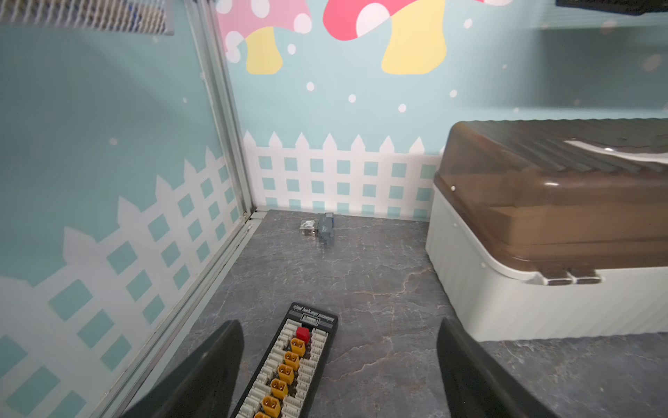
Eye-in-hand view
In this image, the depth of the spot at pixel 472,282 is roughly 0.269 m.
Straight-line distance, the spot at pixel 179,213 to the spot at pixel 342,261: 0.282 m.
The distance from the camera to the spot at pixel 358,363 comes out to 0.275 m.
The vector from the spot at pixel 318,264 to the spot at pixel 80,114 has a length of 0.342 m.
The distance from the camera to the spot at pixel 179,213 comes out to 0.386 m.
The distance of the spot at pixel 358,363 from the spot at pixel 511,56 is about 0.488 m.
Out of the spot at pixel 80,114 and the spot at pixel 342,261, closest to the camera is the spot at pixel 80,114.
